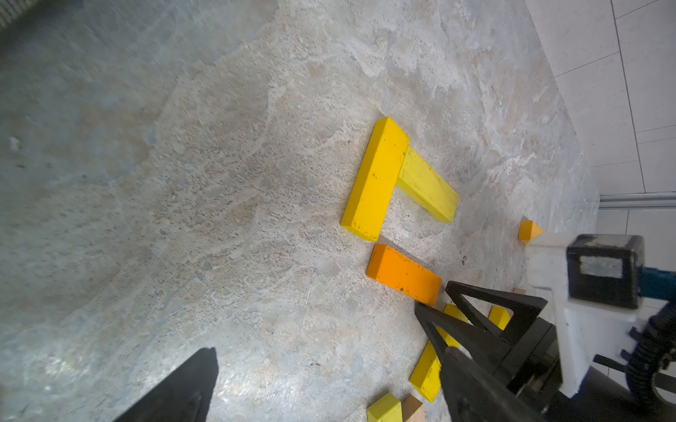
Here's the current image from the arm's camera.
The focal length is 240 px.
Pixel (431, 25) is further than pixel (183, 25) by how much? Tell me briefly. That's about 0.107 m.
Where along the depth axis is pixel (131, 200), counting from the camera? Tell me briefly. 0.112 m.
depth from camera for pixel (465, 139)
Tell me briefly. Pixel (465, 139) sits about 0.268 m away.
